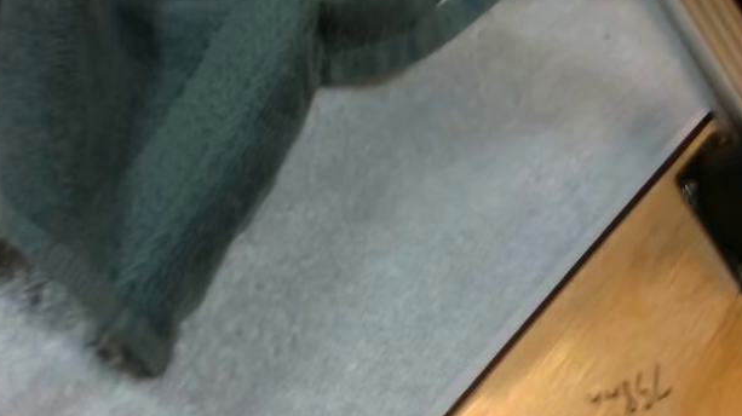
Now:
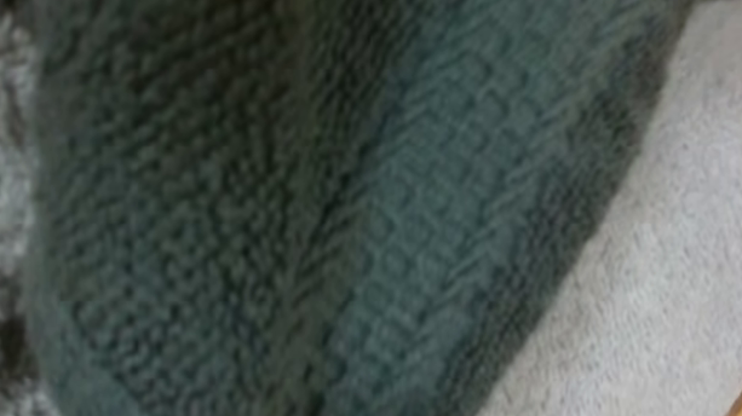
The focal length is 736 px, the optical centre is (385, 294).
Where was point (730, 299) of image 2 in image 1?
[471, 277]
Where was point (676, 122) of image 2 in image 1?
[384, 174]
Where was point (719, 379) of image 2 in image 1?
[478, 328]
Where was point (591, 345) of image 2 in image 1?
[349, 293]
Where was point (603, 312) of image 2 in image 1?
[354, 275]
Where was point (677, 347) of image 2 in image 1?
[428, 302]
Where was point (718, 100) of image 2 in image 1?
[418, 163]
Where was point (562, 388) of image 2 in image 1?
[331, 316]
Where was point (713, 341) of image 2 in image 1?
[464, 303]
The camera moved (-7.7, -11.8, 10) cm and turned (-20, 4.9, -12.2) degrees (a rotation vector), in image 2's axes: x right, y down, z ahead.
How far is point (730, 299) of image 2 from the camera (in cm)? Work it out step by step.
Match in image 1: (471, 277)
Lens distortion: small
Without the rotation = (471, 277) rotated by (20, -4.9, 12.2) degrees = (442, 23)
Parallax in x = 442 − 730 = -288 px
Pixels from centre = 442 − 385 = 57 px
Depth = (focal length × move right − pixels from centre × move ahead) / parallax = (736 × (-7.7) − 57 × 10) / (-288) = (-5667.2 − 570) / (-288) = -6237.2 / (-288) = 21.7 cm
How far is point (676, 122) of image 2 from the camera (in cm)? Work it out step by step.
Match in image 1: (384, 174)
Lens distortion: small
Without the rotation = (384, 174) rotated by (20, -4.9, 12.2) degrees = (375, -121)
Parallax in x = 375 − 676 = -301 px
Pixels from centre = 375 − 385 = -10 px
Depth = (focal length × move right − pixels from centre × move ahead) / parallax = (736 × (-7.7) − (-10) × 10) / (-301) = (-5667.2 − (-100)) / (-301) = -5567.2 / (-301) = 18.5 cm
